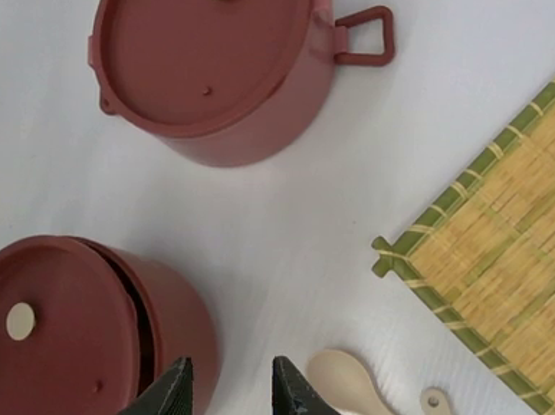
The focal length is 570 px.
[request] The red lid seen at <23, 397> — how far ahead of the fingertips along the approach axis? Give it in cm. Number only.
[reply] 7.5
[request] what's the side-to-side gap from the fingers to the red lid seen at <23, 397>
Give it in cm.
[reply] left: 11.9
[request] Work out how far left or right the looped handle seen at <381, 13> is from the claw. Give it in cm.
[reply] right: 9.4
[request] remaining end effector advance to the looped handle seen at <381, 13>? Give it in cm. Number only.
[reply] 28.5
